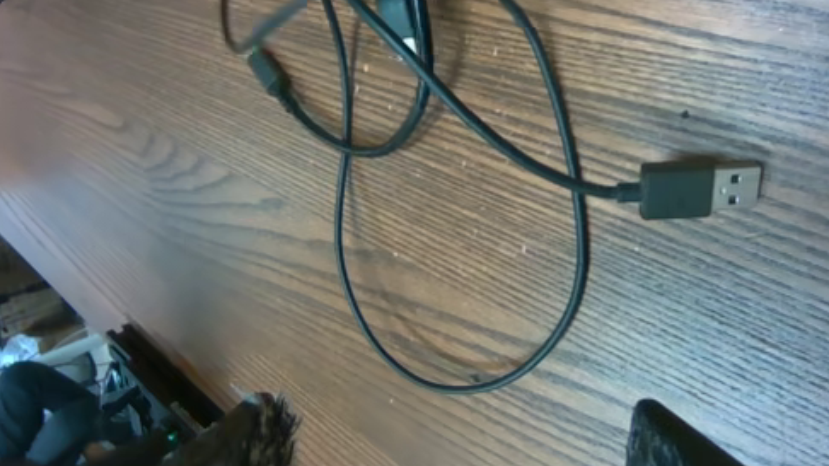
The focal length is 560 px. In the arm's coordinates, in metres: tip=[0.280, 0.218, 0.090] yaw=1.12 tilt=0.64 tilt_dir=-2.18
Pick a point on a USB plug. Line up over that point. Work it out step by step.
USB plug: at (701, 188)
Going straight down, the gripper lands at: (659, 249)
Gap right in the picture ≈ 0.012 m
Gap up in the picture ≈ 0.025 m
Picture right, in the arm's axes = (cos(yaw), sin(yaw)) = (cos(1.12), sin(1.12)) = (0.436, 0.900)
Picture up, in the arm's axes = (-sin(yaw), cos(yaw)) = (-0.900, 0.436)
Move = gap right × picture right + gap up × picture up = 0.012 × (0.436, 0.900) + 0.025 × (-0.900, 0.436) = (-0.017, 0.022) m
New position = tip + move = (0.280, 0.218) + (-0.017, 0.022) = (0.263, 0.240) m
Length of the move = √((-0.017)² + 0.022²) = 0.028 m
Lined up before moving (within 0.02 m)? 0.028 ≥ 0.02, so no
